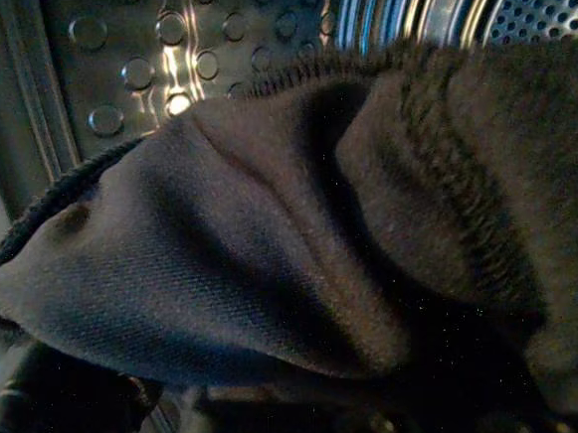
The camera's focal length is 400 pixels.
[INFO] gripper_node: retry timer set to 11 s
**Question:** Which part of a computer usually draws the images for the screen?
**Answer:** The graphics processor (GPU)

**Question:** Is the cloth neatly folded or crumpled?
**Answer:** The cloth is crumpled.

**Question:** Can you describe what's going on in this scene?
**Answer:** Dark fabric is bunched up in front of a shiny metal drum, like the inside of a washing machine or dryer. The cloth has a fine weave in some places and a fuzzier texture in others. The lighting is dim, with bright reflections on the metal behind.

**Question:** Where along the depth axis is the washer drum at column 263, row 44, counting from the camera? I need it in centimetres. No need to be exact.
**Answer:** 38 cm.

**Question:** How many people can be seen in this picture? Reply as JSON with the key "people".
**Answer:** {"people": 0}

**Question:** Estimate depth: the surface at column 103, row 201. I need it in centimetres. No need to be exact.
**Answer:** 7 cm.

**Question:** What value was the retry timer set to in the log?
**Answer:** 11 s

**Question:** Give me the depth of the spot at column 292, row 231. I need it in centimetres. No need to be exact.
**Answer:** 6 cm.

